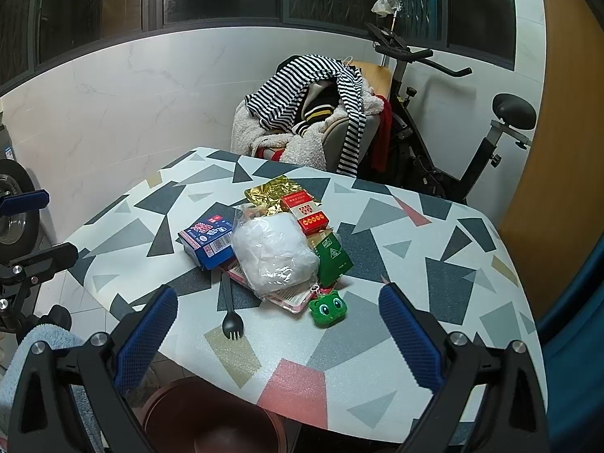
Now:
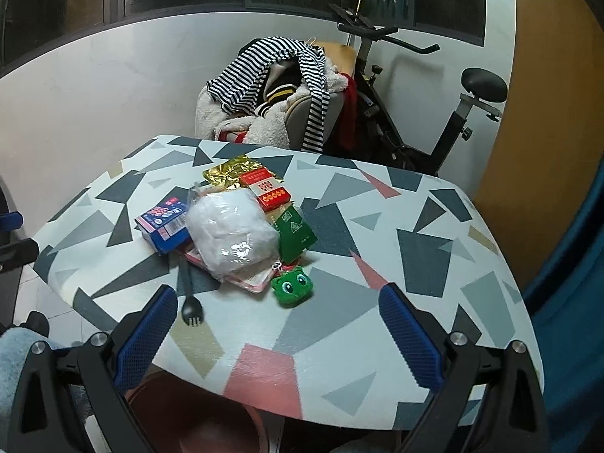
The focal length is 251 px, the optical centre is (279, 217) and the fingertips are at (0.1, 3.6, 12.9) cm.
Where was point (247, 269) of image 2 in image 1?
[287, 290]
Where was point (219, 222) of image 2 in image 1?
[265, 246]
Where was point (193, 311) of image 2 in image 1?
[234, 326]
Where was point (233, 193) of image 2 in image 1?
[278, 218]
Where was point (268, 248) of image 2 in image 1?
[308, 272]
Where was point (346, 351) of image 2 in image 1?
[372, 370]
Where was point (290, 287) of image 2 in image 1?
[326, 309]
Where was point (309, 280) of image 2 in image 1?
[344, 304]
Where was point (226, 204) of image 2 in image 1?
[272, 229]
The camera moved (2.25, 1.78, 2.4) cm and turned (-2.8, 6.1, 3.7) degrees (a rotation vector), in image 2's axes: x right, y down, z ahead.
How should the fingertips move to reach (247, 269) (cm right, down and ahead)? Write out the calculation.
Same point in image 1: (287, 290)
Lens distortion: too large to triangulate
Estimated depth: about 32.4 cm
Right of the camera: about -4.2 cm
Down from the camera: about 6.9 cm
From the fingertips = (right, down, depth) - fingertips = (-4.2, 6.9, 32.4) - (0.1, 3.6, 12.9) = (-4.3, 3.3, 19.5) cm
Would the fingertips close on that exact spot? no
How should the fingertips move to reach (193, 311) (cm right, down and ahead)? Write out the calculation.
Same point in image 1: (234, 326)
Lens distortion: too large to triangulate
Estimated depth: about 27.4 cm
Right of the camera: about -10.3 cm
Down from the camera: about 11.4 cm
From the fingertips = (right, down, depth) - fingertips = (-10.3, 11.4, 27.4) - (0.1, 3.6, 12.9) = (-10.4, 7.8, 14.5) cm
Would the fingertips close on that exact spot? no
